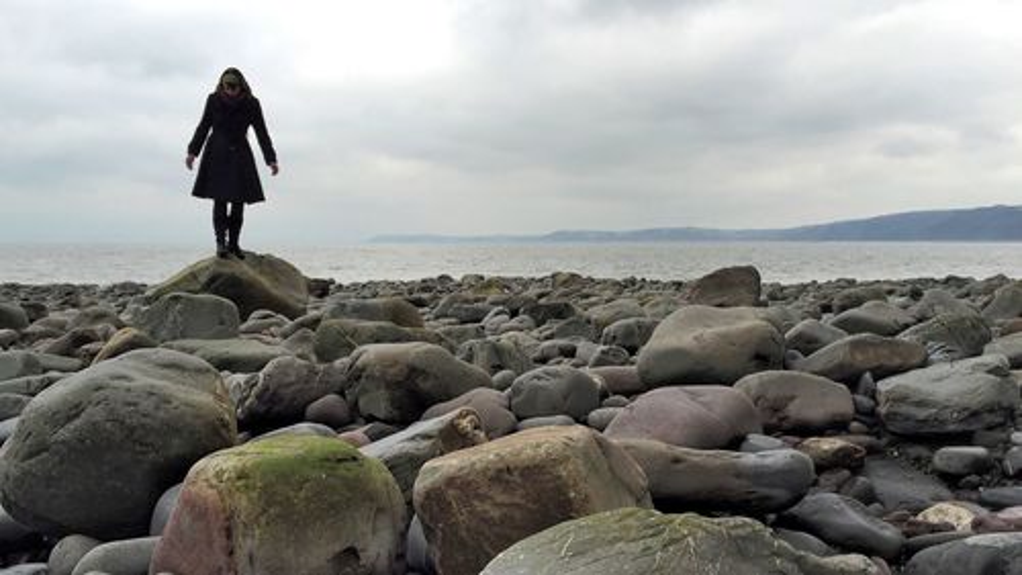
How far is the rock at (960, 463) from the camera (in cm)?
398.2
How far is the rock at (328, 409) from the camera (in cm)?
467.6
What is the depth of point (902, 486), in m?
3.928
